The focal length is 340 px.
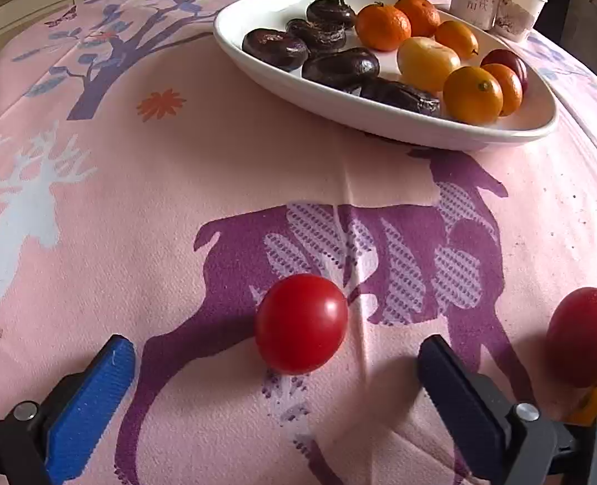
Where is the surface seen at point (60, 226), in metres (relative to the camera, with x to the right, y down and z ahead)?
(-0.112, -0.008, 0.133)

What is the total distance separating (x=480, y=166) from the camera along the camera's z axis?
0.174 metres

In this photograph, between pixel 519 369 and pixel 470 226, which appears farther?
pixel 470 226

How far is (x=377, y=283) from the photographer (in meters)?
0.129

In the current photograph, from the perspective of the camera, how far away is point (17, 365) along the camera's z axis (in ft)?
0.306

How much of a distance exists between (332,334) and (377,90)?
0.363ft

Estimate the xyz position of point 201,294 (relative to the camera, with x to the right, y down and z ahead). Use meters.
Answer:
(-0.036, 0.019, 0.121)

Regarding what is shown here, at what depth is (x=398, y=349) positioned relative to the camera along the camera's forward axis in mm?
114

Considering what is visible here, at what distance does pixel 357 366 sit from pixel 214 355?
0.049 metres

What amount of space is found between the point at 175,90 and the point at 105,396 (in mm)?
188

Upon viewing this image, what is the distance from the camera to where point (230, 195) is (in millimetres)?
149

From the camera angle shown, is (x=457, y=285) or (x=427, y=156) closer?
(x=457, y=285)

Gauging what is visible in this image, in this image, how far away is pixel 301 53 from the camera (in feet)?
0.614

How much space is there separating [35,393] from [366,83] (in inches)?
7.72

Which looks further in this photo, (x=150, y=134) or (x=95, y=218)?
(x=150, y=134)

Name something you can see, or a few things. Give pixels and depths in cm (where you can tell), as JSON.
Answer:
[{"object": "plum", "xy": [583, 336]}, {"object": "small red tomato", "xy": [301, 324], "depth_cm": 9.3}]

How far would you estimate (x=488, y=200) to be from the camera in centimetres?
16.0

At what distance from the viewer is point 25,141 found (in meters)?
0.167
